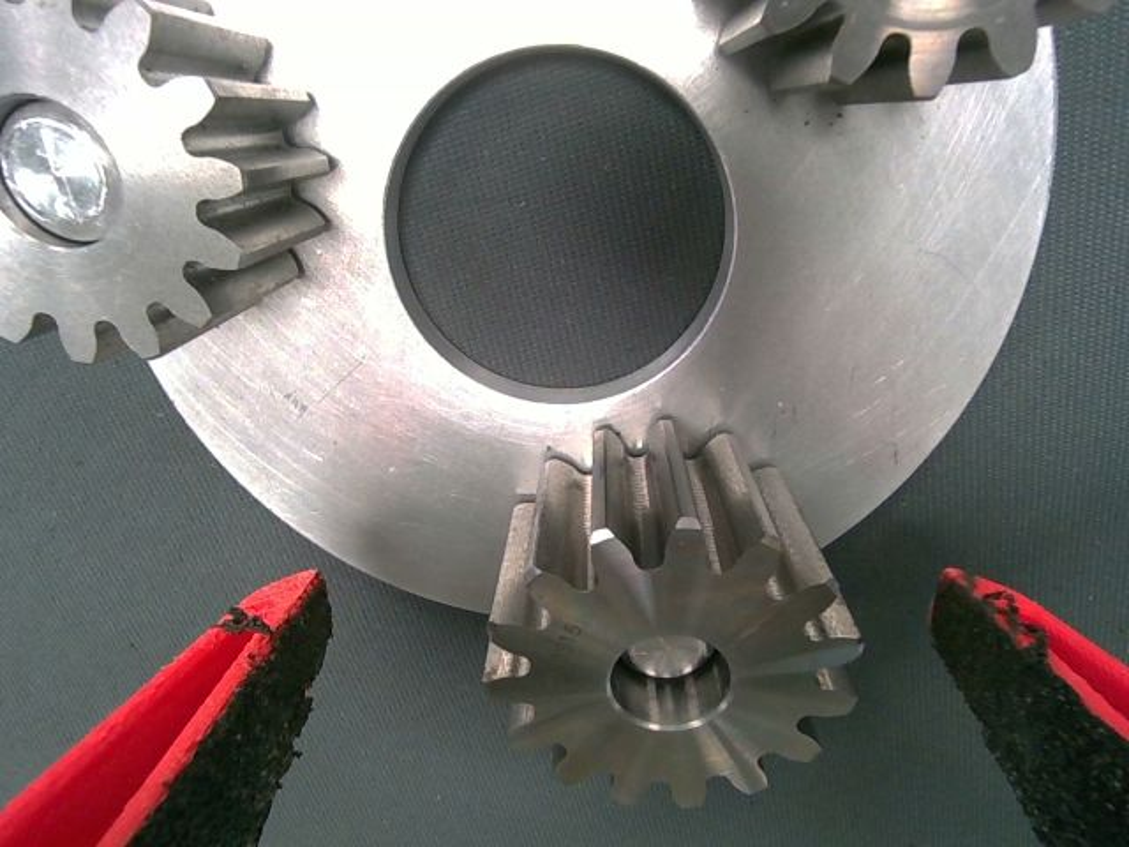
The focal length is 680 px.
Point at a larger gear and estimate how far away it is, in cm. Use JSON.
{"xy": [154, 219], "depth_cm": 7.5}
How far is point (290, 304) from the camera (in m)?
0.104
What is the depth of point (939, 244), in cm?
9.8
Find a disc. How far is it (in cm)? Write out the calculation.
Pixel: (849, 330)
Endpoints: (305, 277), (998, 347)
Apparent span = sqrt((998 - 305)^2 + (347 - 277)^2) = 697 px
True span: about 10.8 cm
Depth = focal length * true span / apparent span = 680 * 10.8 / 697 = 10.5 cm
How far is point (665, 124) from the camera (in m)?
0.098
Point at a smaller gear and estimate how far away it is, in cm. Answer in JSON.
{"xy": [672, 627], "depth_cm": 8.5}
